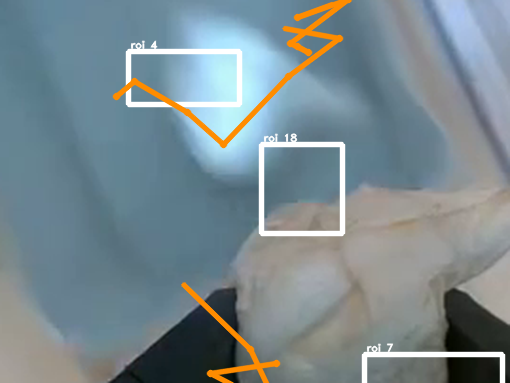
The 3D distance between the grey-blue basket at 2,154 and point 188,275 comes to 9.0 centimeters.
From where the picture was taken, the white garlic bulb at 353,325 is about 8.8 centimeters away.
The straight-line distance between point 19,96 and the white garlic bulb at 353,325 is 19.5 centimeters.
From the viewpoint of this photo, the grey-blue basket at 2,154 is 21.4 centimeters away.
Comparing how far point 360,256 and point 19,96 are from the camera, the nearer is point 360,256.
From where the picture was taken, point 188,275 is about 26.2 centimeters away.
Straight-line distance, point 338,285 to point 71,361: 21.5 centimeters.
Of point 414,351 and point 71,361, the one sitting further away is point 71,361.
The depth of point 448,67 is 24.6 centimeters.
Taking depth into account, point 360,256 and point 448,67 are 17.5 centimeters apart.
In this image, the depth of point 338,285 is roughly 9.0 centimeters.
